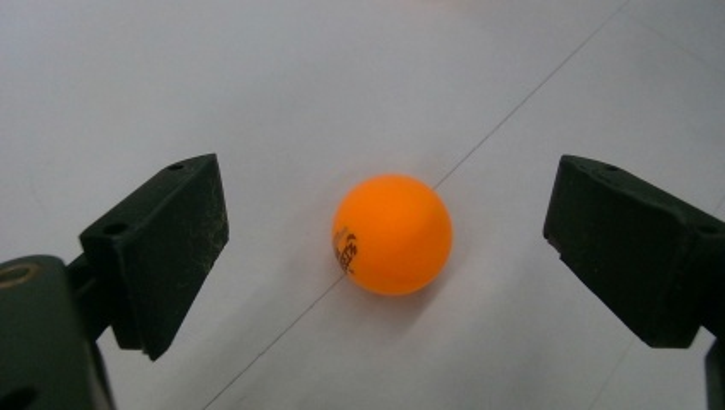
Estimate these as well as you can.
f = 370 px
Edge to edge, how wide is the orange ball?
A) 3.6 centimeters
B) 1.9 centimeters
Answer: A
Report the depth value at the orange ball.
A) 10.5 centimeters
B) 17.7 centimeters
Answer: A
